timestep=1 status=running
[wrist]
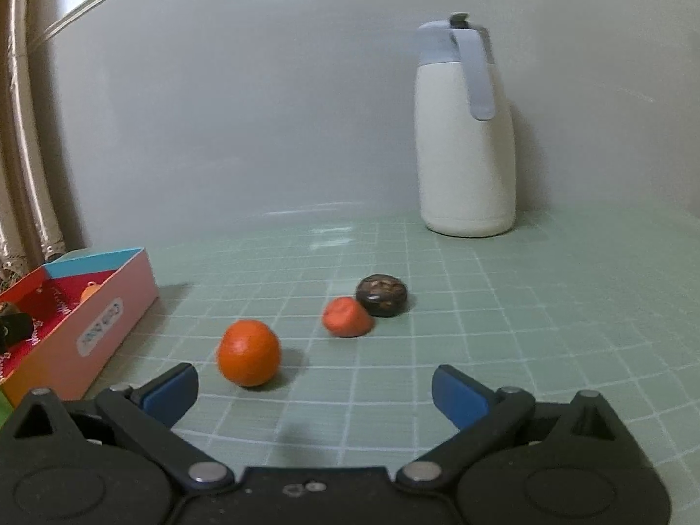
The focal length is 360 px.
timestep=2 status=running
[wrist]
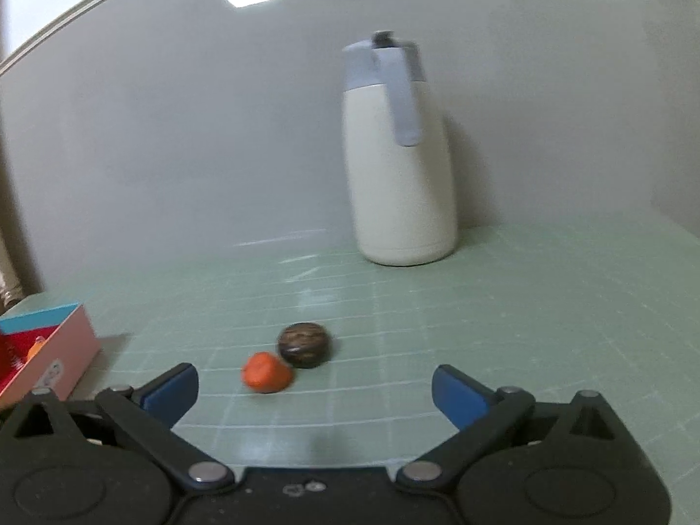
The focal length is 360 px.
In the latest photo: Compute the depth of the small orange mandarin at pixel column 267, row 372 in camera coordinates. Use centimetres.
24.3 cm.

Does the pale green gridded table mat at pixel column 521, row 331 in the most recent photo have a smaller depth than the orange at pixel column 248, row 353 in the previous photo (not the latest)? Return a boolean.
False

